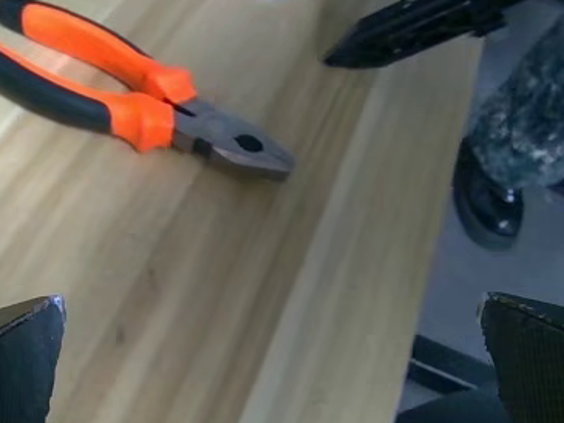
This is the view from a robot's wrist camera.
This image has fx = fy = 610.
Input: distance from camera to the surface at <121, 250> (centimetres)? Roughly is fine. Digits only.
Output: 24
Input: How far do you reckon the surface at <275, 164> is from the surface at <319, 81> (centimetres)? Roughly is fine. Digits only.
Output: 8
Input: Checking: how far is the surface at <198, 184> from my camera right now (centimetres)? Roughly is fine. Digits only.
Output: 27
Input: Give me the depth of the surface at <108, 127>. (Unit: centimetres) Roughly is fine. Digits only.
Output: 25
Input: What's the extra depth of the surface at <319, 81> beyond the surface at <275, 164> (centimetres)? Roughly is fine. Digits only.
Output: 7
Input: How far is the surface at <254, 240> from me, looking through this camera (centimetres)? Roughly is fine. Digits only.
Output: 26
